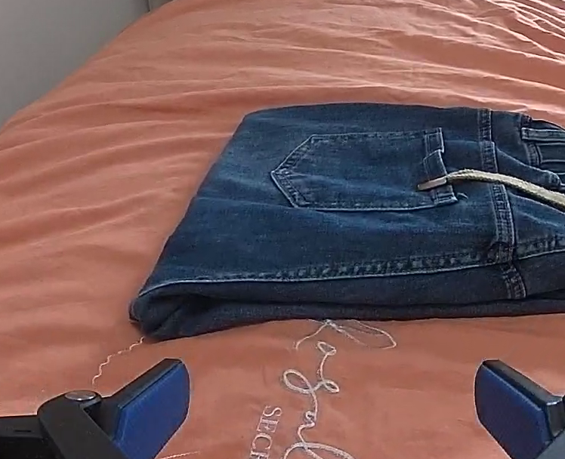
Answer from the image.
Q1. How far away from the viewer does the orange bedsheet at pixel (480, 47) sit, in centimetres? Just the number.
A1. 70.3

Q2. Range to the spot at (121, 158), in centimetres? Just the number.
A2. 54.0

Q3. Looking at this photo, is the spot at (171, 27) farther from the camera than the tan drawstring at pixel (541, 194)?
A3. yep

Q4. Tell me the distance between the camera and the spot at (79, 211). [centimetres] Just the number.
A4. 46.3

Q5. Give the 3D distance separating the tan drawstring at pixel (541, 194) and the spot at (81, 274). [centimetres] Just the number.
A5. 33.6

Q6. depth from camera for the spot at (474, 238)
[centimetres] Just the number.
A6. 34.2

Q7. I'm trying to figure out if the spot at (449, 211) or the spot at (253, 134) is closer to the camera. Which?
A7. spot at (449, 211)

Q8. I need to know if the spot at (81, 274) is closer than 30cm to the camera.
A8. nope

